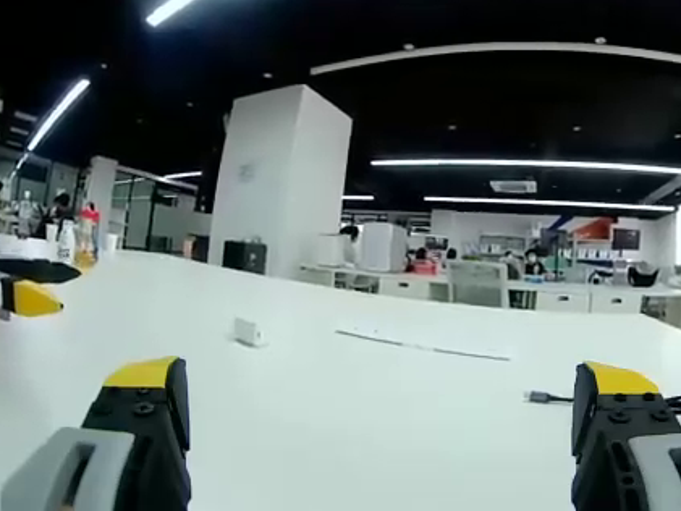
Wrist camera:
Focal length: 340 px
Could you work out the distance between the surface at <486, 277> and the surface at <131, 54>?
=> 4.09 meters.
Say how far the surface at <295, 384> is from the surface at <536, 130>.
=> 4.48 meters.
Which one is closer up, the surface at <295, 384> or the surface at <536, 130>?
=> The surface at <295, 384>.
Camera-to-surface at <534, 211> range?
=> 4.88 meters.
Identify the one closer to the camera: the surface at <259, 204> or the surface at <486, 277>.
=> The surface at <486, 277>.
whats closer to the camera the surface at <118, 342> or the surface at <131, 54>
=> The surface at <118, 342>.
